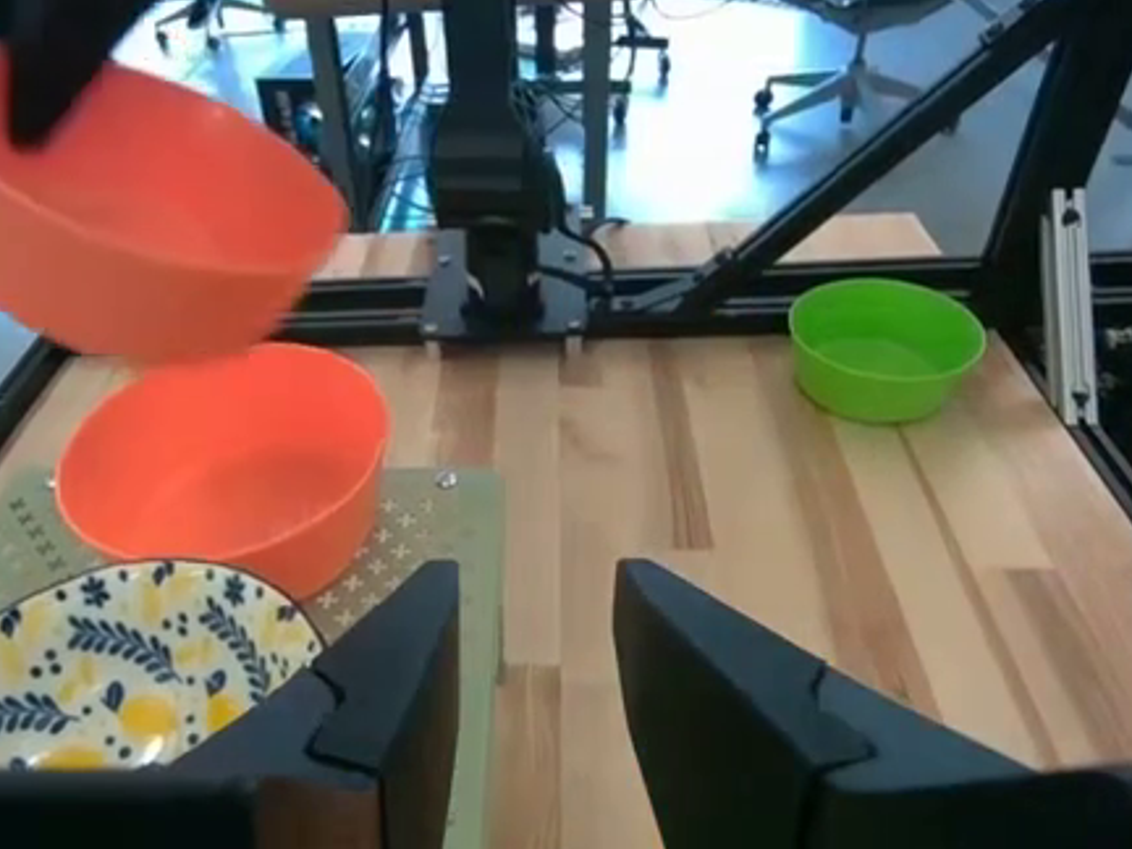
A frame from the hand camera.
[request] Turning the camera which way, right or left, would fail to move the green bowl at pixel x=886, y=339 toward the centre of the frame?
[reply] Left.
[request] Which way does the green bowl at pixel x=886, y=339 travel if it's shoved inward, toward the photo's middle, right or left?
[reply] Left.
